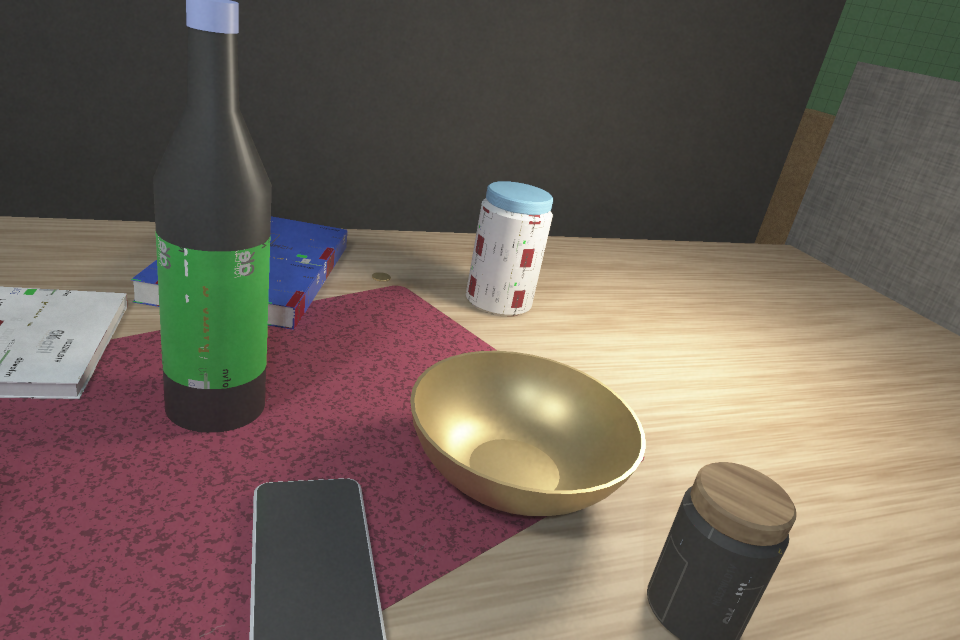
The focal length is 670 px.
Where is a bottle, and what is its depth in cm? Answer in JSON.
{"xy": [213, 240], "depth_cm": 44.1}
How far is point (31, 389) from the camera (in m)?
0.51
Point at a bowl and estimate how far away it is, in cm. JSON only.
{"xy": [525, 432], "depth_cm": 57.0}
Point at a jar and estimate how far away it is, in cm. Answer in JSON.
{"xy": [720, 552], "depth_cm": 37.5}
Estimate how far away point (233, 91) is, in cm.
42.8
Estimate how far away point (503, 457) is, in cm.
53.8
